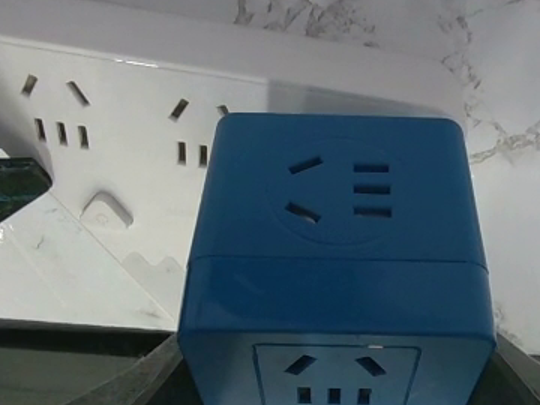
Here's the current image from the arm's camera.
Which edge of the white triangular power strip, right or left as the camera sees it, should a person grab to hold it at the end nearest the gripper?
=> Right
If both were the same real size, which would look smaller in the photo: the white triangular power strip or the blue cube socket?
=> The white triangular power strip
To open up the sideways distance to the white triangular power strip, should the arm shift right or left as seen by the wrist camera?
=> Right
